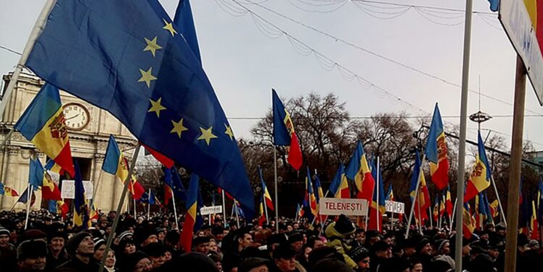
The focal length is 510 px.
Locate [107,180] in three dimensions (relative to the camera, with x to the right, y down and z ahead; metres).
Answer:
(-16.09, 4.30, 50.03)

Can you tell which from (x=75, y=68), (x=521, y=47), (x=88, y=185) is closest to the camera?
(x=521, y=47)

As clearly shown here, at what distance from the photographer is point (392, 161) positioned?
1936 inches

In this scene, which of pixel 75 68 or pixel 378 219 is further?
pixel 378 219

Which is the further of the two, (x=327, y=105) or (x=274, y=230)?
(x=327, y=105)

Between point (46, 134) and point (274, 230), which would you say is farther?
point (274, 230)

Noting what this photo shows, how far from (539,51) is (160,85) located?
10.2ft

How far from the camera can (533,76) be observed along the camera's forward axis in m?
3.09

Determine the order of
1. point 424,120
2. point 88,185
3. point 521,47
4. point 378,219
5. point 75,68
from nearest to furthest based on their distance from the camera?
point 521,47 → point 75,68 → point 378,219 → point 88,185 → point 424,120

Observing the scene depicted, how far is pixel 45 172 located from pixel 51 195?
0.75 meters

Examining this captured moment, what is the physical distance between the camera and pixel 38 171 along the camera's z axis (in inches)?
677

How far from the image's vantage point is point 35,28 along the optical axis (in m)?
3.61

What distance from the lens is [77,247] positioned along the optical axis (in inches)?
217

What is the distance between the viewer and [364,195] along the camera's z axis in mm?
13561

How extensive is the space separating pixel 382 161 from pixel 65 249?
44726 millimetres

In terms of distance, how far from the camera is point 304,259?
757cm

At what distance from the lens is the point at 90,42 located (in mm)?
4340

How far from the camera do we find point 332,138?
47968 mm

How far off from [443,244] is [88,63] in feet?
22.3

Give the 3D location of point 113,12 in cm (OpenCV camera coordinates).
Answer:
(-140, -109, 454)

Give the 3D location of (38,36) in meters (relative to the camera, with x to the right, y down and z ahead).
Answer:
(-1.71, -0.72, 3.73)

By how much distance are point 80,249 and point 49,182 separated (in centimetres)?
1118

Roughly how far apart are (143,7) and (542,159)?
162ft
